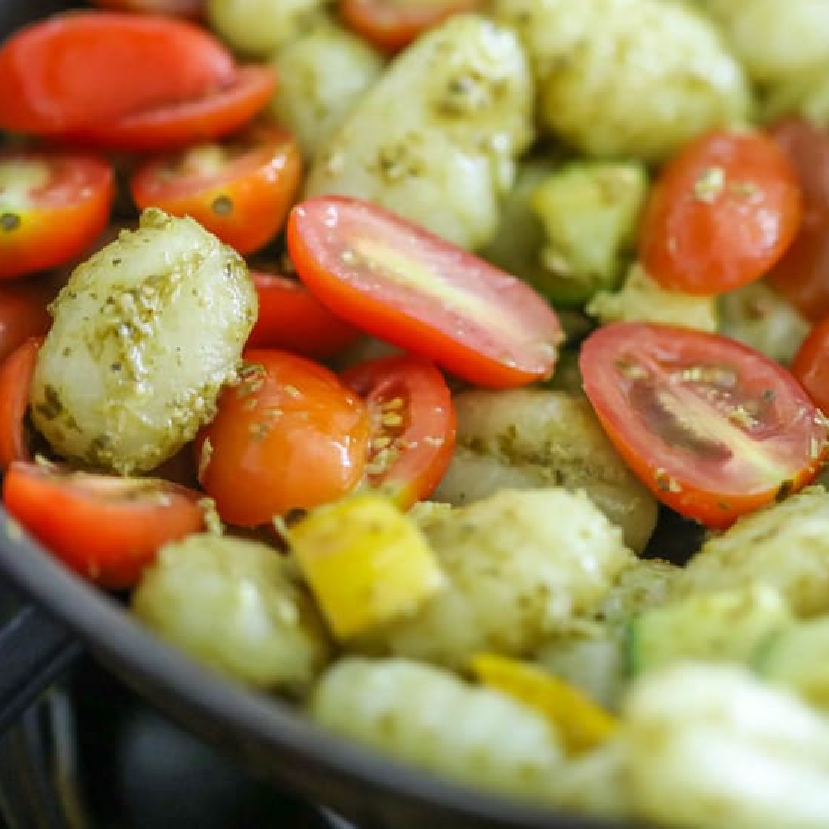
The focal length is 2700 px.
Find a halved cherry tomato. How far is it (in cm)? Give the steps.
Location: (423, 293)
Edges: (293, 225), (553, 363)
Size in pixels = sqrt((553 - 293)^2 + (363 - 225)^2) = 294 px
Actual size ≈ 3.2 cm
Distance = focal length * actual size / size in pixels = 2700 * 3.2 / 294 = 29.4 cm
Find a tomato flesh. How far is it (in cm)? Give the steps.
Location: (702, 419)
Edges: (580, 349), (811, 480)
Size in pixels = sqrt((811 - 580)^2 + (480 - 349)^2) = 266 px
Actual size ≈ 2.9 cm
Distance = focal length * actual size / size in pixels = 2700 * 2.9 / 266 = 29.4 cm
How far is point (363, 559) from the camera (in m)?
0.26
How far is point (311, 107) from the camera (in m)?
0.33
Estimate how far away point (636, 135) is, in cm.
32.3
